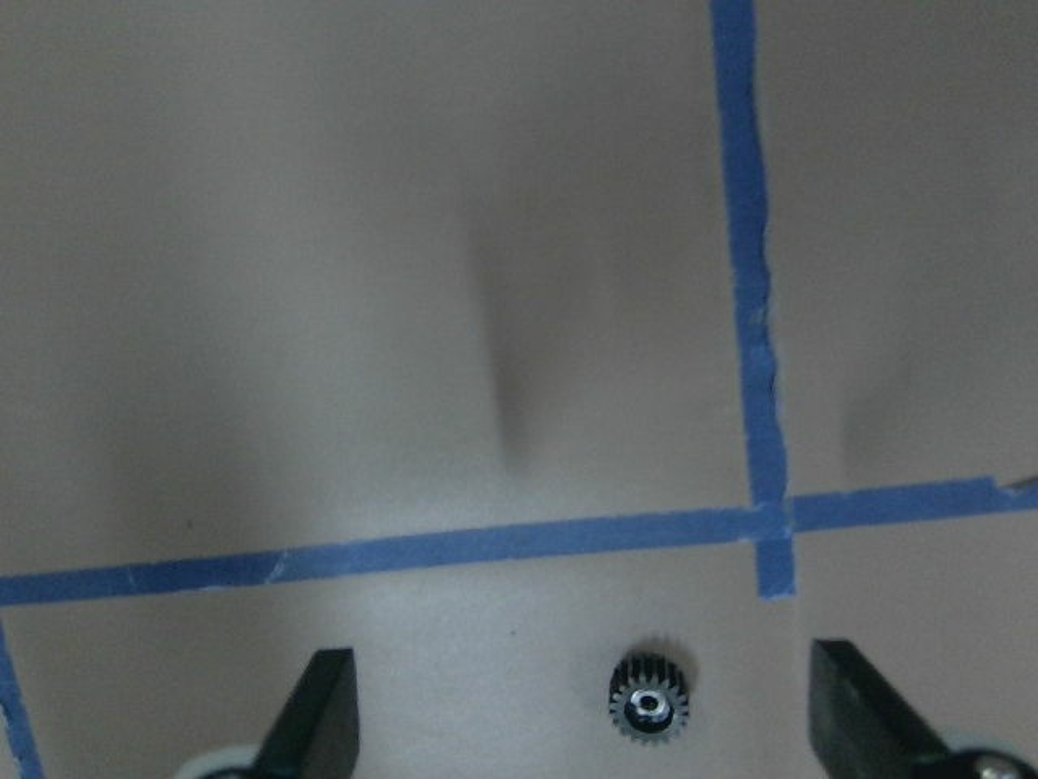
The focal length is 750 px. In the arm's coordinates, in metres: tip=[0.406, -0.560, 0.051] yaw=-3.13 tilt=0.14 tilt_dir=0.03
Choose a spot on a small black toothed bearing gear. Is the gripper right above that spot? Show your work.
Small black toothed bearing gear: at (646, 688)
Where the gripper would land: (590, 578)
Offset right in the image ≈ 0.016 m
Offset up in the image ≈ -0.030 m
Image right, in the arm's axes = (cos(yaw), sin(yaw)) = (cos(-3.13), sin(-3.13)) = (-1.000, -0.012)
Image up, in the arm's axes = (-sin(yaw), cos(yaw)) = (0.012, -1.000)
Move = offset right · image right + offset up · image up = 0.016 · (-1.000, -0.012) + (-0.030) · (0.012, -1.000) = (-0.016, 0.030) m
Goal = tip + move = (0.406, -0.560) + (-0.016, 0.030) = (0.390, -0.530) m
Distance to move = √((-0.016)² + 0.030²) = 0.034 m
Lined up (within 0.02 m)? 0.034 ≥ 0.02, so no
